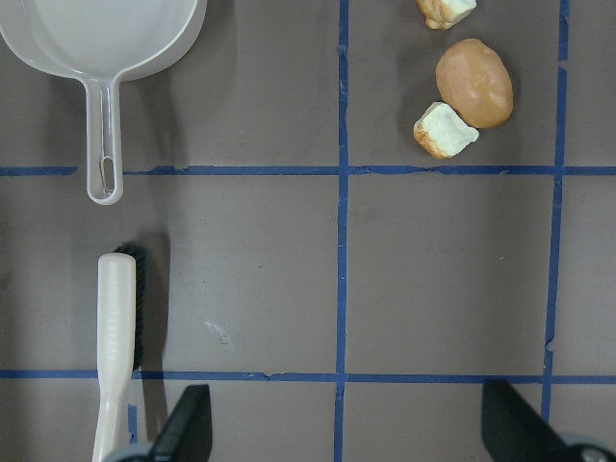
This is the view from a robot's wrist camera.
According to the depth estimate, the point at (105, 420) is 18.3 inches from the camera.
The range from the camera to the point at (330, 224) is 19.8 inches.
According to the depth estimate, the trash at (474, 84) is 17.2 inches from the camera.
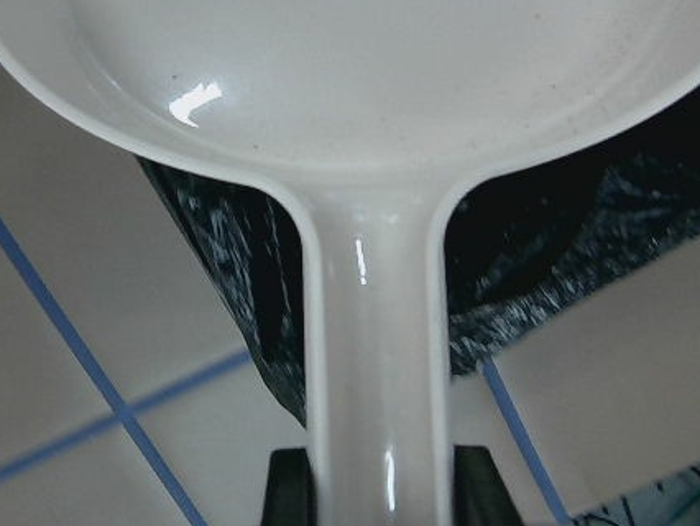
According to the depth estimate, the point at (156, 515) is 20.5 inches from the camera.
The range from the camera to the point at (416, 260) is 6.5 inches.
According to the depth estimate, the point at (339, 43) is 8.9 inches from the camera.
